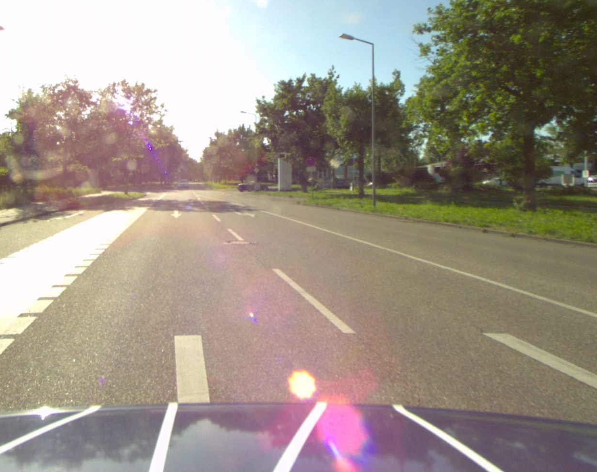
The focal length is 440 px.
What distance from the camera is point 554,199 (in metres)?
27.4

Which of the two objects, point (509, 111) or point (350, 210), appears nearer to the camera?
point (509, 111)

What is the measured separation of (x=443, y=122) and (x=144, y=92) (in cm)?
2554

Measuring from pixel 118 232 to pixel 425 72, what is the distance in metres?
15.0

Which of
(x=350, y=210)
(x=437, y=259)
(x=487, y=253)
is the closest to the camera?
(x=437, y=259)

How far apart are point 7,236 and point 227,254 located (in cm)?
796

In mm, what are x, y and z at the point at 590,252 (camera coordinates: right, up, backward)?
(6384, -255, -12649)

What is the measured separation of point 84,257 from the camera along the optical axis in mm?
8931

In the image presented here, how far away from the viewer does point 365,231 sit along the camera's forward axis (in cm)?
1521

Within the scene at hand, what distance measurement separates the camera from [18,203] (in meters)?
22.6

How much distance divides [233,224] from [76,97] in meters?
32.4

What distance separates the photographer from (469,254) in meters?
11.5

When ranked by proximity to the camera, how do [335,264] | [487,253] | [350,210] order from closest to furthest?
[335,264]
[487,253]
[350,210]

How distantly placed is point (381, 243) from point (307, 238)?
188 cm

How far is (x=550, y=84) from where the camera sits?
13.4 m

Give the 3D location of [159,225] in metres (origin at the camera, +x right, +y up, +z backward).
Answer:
(-5.03, 0.32, -15.16)

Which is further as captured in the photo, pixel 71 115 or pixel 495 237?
pixel 71 115

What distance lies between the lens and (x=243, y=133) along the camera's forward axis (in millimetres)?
72724

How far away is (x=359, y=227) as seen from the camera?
16.7 m

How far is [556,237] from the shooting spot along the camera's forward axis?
45.6 ft

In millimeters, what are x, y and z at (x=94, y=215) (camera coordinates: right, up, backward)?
(-9764, 855, -19402)

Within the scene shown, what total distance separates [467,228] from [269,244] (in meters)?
7.83

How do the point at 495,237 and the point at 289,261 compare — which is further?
the point at 495,237
